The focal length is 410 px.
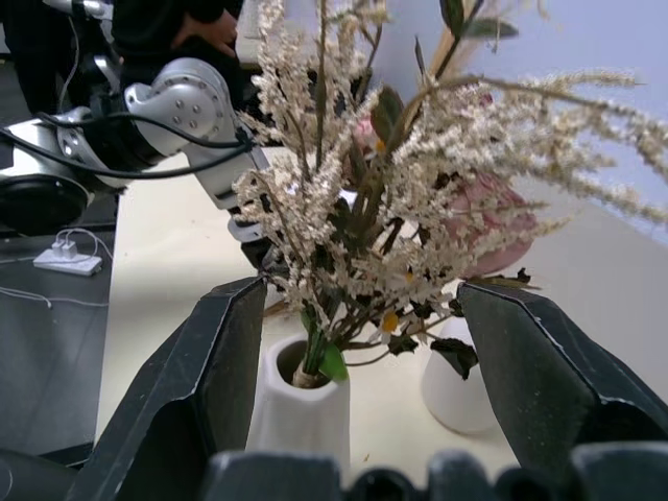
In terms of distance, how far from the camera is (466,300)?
0.372ft

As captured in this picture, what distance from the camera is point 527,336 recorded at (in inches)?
2.90

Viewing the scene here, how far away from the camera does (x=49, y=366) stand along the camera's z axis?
122.6cm

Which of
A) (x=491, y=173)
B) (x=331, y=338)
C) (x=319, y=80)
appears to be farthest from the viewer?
(x=331, y=338)

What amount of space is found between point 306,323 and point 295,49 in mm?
119

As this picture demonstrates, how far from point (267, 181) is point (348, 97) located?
47 mm

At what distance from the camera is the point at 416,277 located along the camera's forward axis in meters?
0.15

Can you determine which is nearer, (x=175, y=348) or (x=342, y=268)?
(x=175, y=348)

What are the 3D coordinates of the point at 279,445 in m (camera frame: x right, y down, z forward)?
(-0.026, 0.105, 0.220)

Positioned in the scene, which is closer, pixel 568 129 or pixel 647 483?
pixel 647 483

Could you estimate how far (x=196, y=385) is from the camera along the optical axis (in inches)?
2.37

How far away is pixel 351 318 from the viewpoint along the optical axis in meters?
0.18

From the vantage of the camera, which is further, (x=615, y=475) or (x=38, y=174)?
(x=38, y=174)

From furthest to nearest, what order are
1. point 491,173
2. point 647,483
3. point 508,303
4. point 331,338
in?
point 331,338 → point 491,173 → point 508,303 → point 647,483

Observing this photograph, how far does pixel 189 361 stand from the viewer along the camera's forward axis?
0.06 m

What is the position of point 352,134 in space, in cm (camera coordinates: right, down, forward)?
(0.8, -4.0, 14.1)

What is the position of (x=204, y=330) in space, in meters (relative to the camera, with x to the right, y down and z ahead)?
(-0.021, 0.014, 0.069)

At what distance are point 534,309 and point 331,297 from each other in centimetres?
10.7

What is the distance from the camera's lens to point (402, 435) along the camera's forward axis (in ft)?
1.07

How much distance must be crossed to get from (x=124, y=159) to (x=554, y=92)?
32.3 centimetres

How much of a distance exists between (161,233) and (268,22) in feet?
1.42

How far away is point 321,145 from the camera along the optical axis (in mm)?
153

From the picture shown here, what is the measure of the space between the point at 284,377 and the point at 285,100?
0.14 meters
